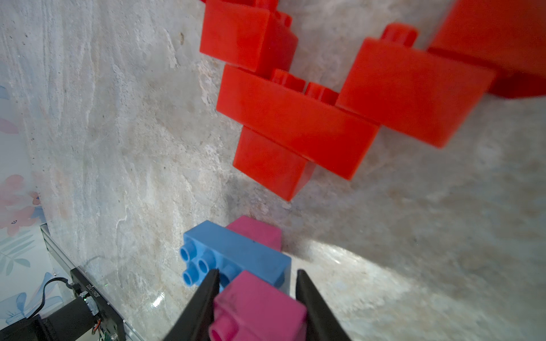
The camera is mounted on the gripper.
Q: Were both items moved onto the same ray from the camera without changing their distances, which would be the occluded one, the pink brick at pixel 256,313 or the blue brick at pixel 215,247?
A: The blue brick
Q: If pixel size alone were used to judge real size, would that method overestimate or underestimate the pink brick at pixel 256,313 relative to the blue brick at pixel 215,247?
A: Overestimate
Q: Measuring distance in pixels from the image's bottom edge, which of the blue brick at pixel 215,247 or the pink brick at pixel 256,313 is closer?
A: The pink brick
